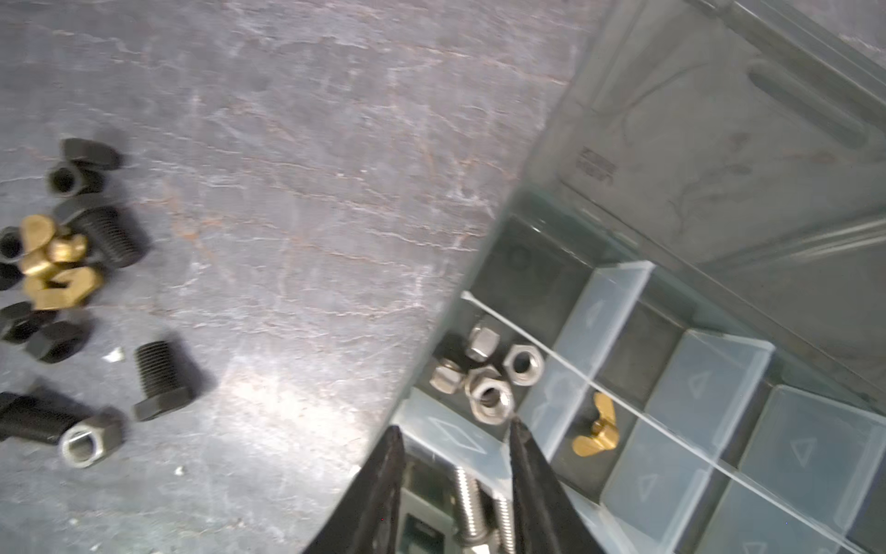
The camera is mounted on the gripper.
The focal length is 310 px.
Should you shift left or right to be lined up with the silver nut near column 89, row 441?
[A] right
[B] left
[B]
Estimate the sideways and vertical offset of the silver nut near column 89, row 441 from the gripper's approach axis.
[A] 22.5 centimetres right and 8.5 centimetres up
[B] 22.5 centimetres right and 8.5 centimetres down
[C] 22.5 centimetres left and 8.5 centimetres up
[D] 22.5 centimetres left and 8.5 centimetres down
[D]
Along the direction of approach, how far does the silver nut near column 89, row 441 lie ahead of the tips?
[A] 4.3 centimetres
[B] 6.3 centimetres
[B]
